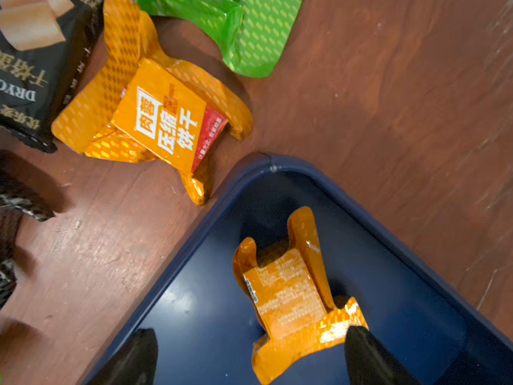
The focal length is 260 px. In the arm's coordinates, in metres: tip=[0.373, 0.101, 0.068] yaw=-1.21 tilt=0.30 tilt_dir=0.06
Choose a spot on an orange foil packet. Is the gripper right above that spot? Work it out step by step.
Orange foil packet: pixel (289, 302)
Where the gripper would land: (250, 294)
Gap right in the image ≈ 0.020 m
Gap up in the image ≈ -0.004 m
Image right, in the arm's axes = (cos(yaw), sin(yaw)) = (cos(-1.21), sin(-1.21)) = (0.353, -0.936)
Image up, in the arm's axes = (-sin(yaw), cos(yaw)) = (0.936, 0.353)
Move = gap right × image right + gap up × image up = 0.020 × (0.353, -0.936) + (-0.004) × (0.936, 0.353) = (0.003, -0.020) m
Target = tip + move = (0.373, 0.101) + (0.003, -0.020) = (0.376, 0.081) m
Distance to move = √(0.003² + (-0.020)²) = 0.02022 m
Lined up (within 0.02 m)? 0.02022 ≥ 0.02, so no
